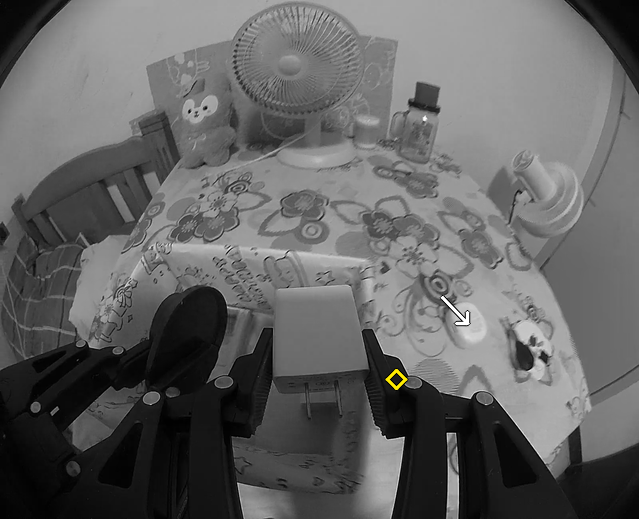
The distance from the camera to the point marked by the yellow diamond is 8.1 cm.
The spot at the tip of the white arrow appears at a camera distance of 22.4 cm.
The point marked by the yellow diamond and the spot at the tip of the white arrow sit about 19.5 cm from each other.
